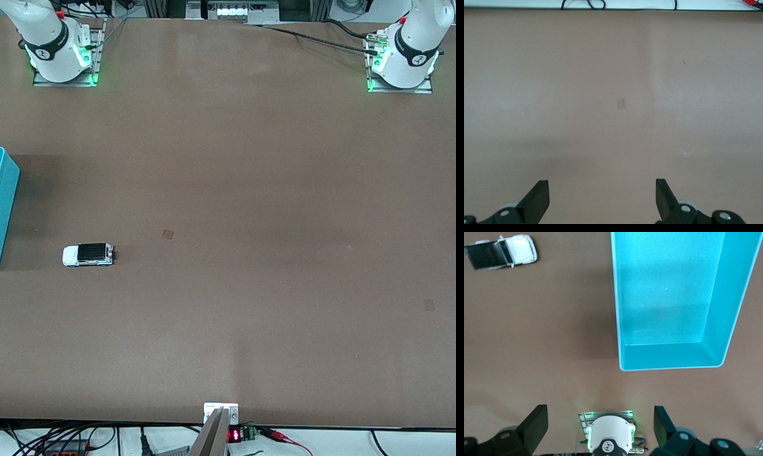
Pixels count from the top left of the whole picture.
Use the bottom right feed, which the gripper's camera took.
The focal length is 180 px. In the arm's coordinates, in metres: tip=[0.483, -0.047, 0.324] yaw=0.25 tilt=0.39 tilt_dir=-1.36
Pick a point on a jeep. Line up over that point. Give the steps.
Jeep: at (502, 252)
Where the gripper would land: (610, 304)
Error right in the image ≈ -0.215 m
Error up in the image ≈ 0.122 m
Image right, in the arm's axes = (cos(yaw), sin(yaw)) = (cos(0.25), sin(0.25)) = (0.969, 0.247)
Image up, in the arm's axes = (-sin(yaw), cos(yaw)) = (-0.247, 0.969)
Move = error right × image right + error up × image up = -0.215 × (0.969, 0.247) + 0.122 × (-0.247, 0.969) = (-0.238, 0.065) m
New position = tip + move = (0.483, -0.047) + (-0.238, 0.065) = (0.245, 0.018) m
Distance to move = √((-0.238)² + 0.065²) = 0.247 m
Lined up before the move (within 0.02 m)? 0.247 ≥ 0.02, so no
